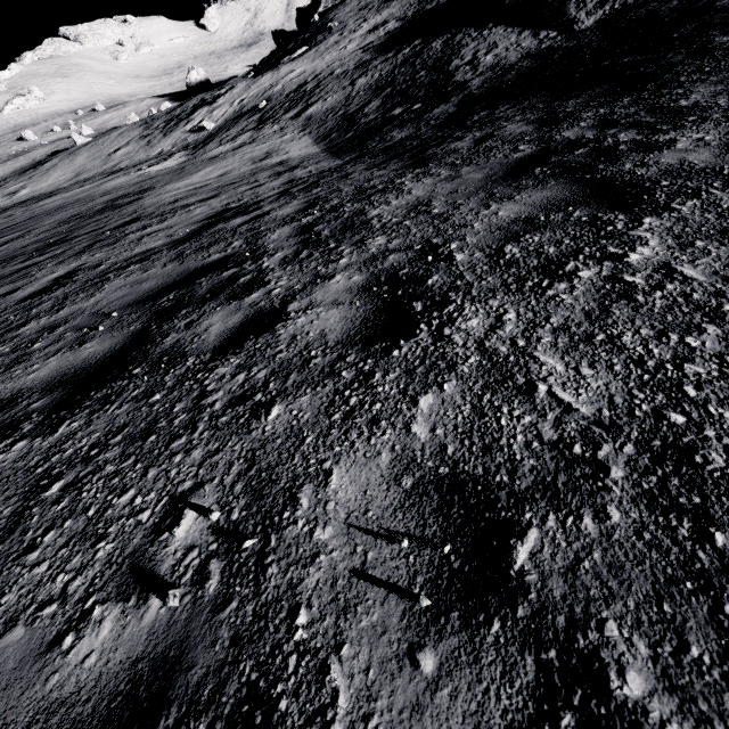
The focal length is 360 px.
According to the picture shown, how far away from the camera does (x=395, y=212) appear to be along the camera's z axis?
409 cm

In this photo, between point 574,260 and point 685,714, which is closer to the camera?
point 685,714

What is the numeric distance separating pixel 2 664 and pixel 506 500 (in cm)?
165

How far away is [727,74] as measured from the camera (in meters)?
5.08

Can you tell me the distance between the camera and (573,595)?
0.92 metres

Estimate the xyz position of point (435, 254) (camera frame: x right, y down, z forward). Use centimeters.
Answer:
(55, -85, 283)

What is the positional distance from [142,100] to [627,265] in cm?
9953

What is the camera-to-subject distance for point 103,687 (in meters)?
1.02

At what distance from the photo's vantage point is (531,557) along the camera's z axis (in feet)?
3.30

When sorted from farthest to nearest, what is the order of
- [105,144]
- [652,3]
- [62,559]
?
[105,144] → [652,3] → [62,559]

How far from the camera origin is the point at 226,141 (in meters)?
20.9

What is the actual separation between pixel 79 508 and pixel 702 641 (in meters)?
2.12

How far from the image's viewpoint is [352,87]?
61.4 feet

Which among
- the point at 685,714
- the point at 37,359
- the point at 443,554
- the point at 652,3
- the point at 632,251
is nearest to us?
the point at 685,714

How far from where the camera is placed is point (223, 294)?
335 centimetres

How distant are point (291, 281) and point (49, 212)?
17459 millimetres

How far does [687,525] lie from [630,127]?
5210 mm

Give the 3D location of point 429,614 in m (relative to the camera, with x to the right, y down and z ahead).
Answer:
(0.17, 0.66, 0.96)

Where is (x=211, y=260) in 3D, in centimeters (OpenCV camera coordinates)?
(-186, -126, 441)

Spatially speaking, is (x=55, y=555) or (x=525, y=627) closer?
(x=525, y=627)

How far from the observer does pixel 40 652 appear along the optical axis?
1.13 m

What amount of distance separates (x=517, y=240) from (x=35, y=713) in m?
3.19

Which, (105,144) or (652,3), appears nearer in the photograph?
(652,3)
